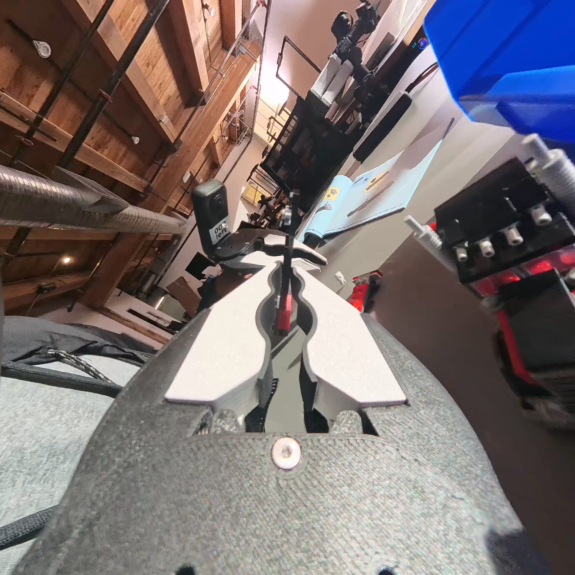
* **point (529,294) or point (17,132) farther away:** point (17,132)
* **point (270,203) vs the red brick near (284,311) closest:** red brick near (284,311)
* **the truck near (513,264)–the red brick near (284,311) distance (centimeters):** 11.1
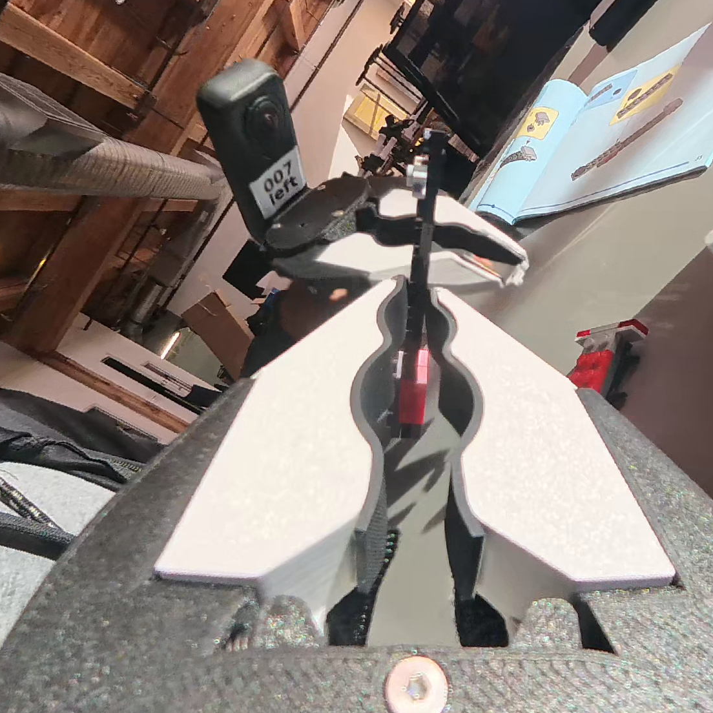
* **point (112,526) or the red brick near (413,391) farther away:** red brick near (413,391)
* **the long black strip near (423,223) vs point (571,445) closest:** point (571,445)
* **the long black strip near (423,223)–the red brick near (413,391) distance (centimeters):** 5.2
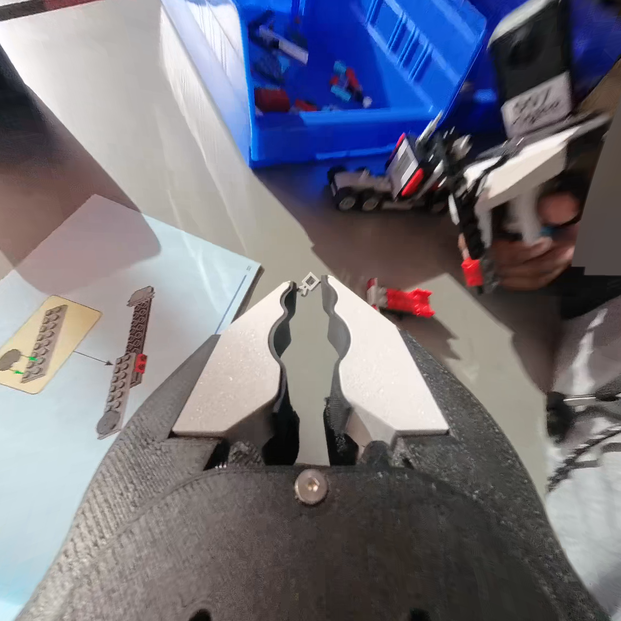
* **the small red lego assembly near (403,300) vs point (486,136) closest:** small red lego assembly near (403,300)
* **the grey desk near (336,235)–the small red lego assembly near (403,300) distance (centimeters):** 8.2
